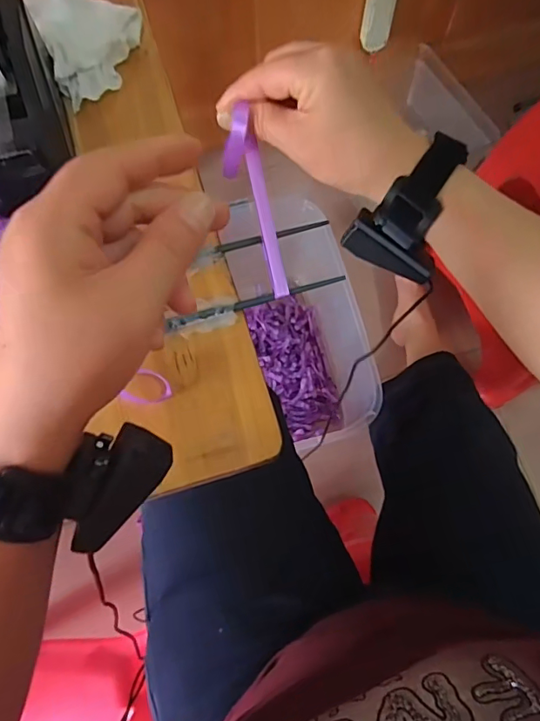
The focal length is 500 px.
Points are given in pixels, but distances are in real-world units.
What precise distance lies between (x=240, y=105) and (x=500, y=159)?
698 mm

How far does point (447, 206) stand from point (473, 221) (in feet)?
0.063

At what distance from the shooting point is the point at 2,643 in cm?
23.0

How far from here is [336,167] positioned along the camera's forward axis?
0.339 metres

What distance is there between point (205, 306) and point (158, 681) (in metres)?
0.338

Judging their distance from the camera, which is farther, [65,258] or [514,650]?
[514,650]

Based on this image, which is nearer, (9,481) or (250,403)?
(9,481)

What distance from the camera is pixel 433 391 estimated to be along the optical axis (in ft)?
2.576

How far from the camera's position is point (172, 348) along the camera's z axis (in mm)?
368

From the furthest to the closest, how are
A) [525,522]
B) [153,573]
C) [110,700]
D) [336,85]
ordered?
[110,700]
[525,522]
[153,573]
[336,85]

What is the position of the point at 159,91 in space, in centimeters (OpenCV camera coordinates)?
(-9.2, -22.2, 44.8)

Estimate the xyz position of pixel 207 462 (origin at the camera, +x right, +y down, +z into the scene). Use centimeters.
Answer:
(-4.2, 7.2, 34.2)

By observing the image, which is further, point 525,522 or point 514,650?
point 525,522

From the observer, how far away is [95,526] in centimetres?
26.0

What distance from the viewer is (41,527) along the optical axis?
21.4 cm

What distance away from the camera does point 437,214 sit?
1.070ft

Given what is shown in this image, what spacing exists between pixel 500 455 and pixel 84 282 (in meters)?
0.613

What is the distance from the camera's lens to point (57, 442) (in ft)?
0.682

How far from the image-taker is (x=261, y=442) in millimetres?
345

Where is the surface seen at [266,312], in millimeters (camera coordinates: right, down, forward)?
(-5, -99, 1138)

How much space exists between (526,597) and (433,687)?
345 millimetres

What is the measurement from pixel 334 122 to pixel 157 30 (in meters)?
0.772

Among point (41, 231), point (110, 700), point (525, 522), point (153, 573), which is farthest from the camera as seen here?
point (110, 700)
